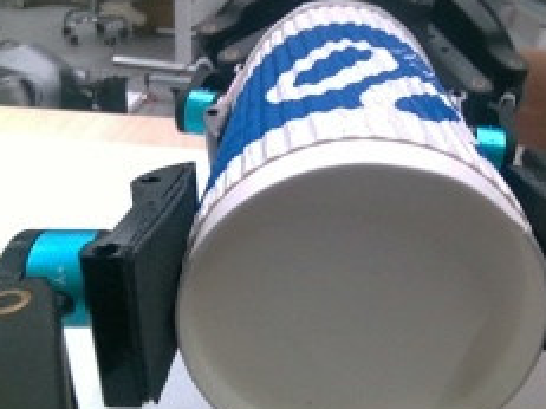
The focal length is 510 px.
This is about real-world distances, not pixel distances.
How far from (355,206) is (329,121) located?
0.053ft

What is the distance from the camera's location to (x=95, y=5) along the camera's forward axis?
120.38 inches

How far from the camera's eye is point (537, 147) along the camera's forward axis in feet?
1.090

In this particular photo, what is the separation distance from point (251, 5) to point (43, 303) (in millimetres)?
163

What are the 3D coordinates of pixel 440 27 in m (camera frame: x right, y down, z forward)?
(0.070, -0.074, 0.208)

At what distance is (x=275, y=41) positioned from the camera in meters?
0.161

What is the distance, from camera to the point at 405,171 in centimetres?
7.2

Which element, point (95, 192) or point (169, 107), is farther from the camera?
point (169, 107)

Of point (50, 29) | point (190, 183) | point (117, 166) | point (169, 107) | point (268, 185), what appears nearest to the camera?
point (268, 185)

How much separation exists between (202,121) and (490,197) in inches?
4.45

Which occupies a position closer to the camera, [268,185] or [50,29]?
[268,185]

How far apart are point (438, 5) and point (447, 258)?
0.164 metres

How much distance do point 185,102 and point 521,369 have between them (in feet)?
0.420

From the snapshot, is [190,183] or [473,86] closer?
[190,183]

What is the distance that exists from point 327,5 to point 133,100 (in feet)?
6.909

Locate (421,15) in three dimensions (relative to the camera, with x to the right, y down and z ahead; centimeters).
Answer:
(5.9, -7.5, 19.9)

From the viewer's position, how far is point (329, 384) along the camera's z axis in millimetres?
88

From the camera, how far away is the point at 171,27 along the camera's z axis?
10.943 feet

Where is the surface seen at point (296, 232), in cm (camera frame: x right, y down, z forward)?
(0.4, 0.4, 7.8)

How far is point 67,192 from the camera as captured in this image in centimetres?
39.2

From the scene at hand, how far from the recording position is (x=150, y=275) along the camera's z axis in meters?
0.079

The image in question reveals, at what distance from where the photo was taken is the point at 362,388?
8.8 centimetres

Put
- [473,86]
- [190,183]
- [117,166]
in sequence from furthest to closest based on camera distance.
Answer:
[117,166] > [473,86] > [190,183]
